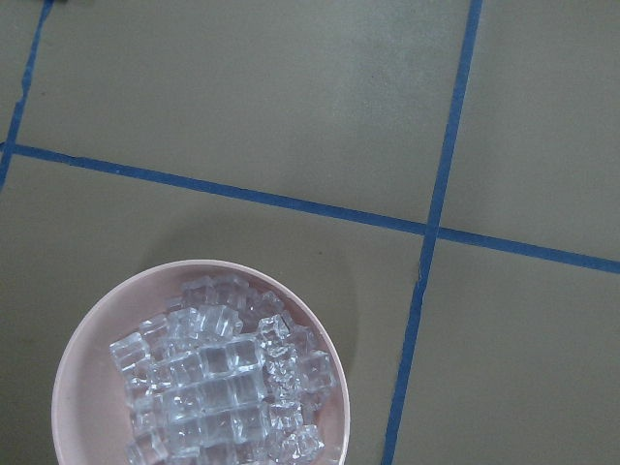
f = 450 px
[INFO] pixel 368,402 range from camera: 38 centimeters
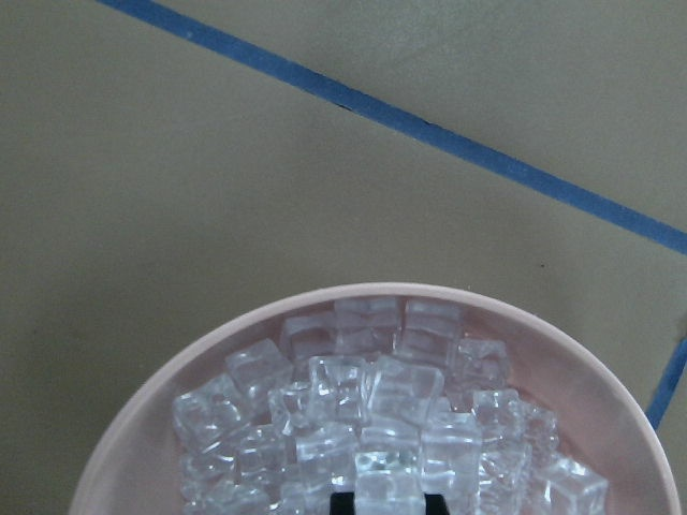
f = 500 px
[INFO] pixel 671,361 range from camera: 26 centimeters
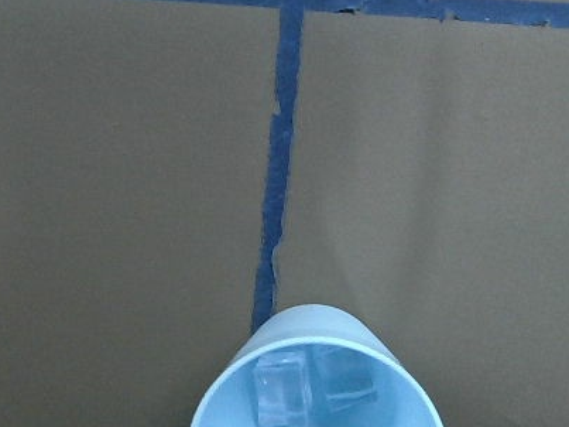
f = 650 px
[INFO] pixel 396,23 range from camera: 26 centimeters
